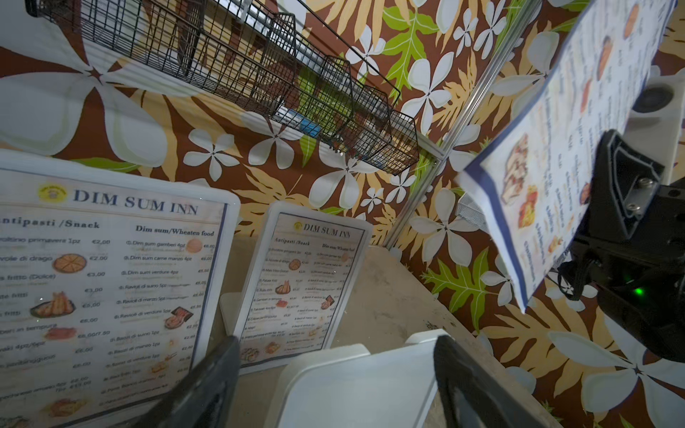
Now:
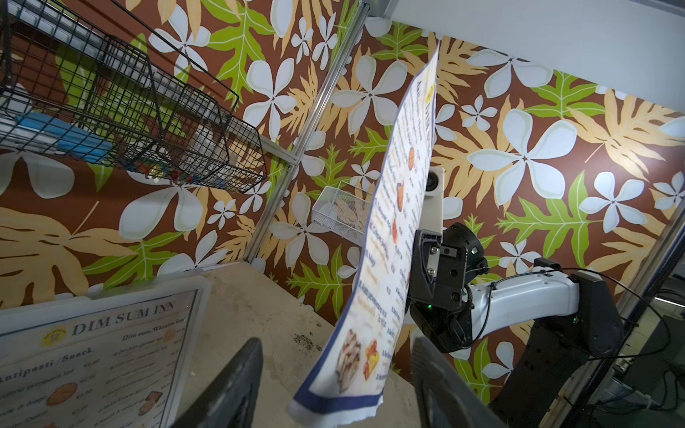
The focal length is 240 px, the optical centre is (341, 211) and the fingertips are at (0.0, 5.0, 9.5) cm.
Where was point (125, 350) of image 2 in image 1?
[322, 254]
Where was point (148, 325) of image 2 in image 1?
[335, 243]
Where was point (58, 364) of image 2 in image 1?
[296, 244]
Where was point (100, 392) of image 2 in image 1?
[307, 276]
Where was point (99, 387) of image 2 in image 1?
[308, 272]
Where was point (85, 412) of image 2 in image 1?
[300, 284]
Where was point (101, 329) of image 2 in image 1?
[315, 232]
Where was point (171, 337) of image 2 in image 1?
[345, 260]
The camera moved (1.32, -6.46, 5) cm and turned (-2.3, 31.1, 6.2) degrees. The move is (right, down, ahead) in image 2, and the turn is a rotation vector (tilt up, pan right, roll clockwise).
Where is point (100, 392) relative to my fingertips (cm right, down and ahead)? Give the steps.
In image 1: (307, 276)
Lens distortion: small
Without the rotation = (307, 276) rotated by (2.3, -31.1, -6.2) degrees = (157, 294)
Shift in y = 294 - 392 = -98 px
Pixels from centre = 294 - 211 = 83 px
Depth = (focal length * move down - pixels from centre * move ahead) / shift = (240 * (-6.46) - 83 * 5) / (-98) = (-1550.4 - 415) / (-98) = -1965.4 / (-98) = 20.1 cm
Right of the camera: about -20.3 cm
Down from the camera: about 14.3 cm
Offset = (right, down, depth) - fingertips = (-20.3, 14.3, 20.1) - (0.0, 5.0, 9.5) = (-20.3, 9.3, 10.6) cm
Would the fingertips close on that exact spot? no
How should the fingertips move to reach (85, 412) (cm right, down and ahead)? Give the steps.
In image 1: (300, 284)
Lens distortion: small
Without the rotation = (300, 284) rotated by (2.3, -31.1, -6.2) degrees = (148, 306)
Shift in y = 306 - 412 = -106 px
Pixels from centre = 306 - 211 = 95 px
Depth = (focal length * move down - pixels from centre * move ahead) / shift = (240 * (-6.46) - 95 * 5) / (-106) = (-1550.4 - 475) / (-106) = -2025.4 / (-106) = 19.1 cm
Right of the camera: about -20.5 cm
Down from the camera: about 15.0 cm
Offset = (right, down, depth) - fingertips = (-20.5, 15.0, 19.1) - (0.0, 5.0, 9.5) = (-20.5, 10.0, 9.6) cm
Would the fingertips close on that exact spot? no
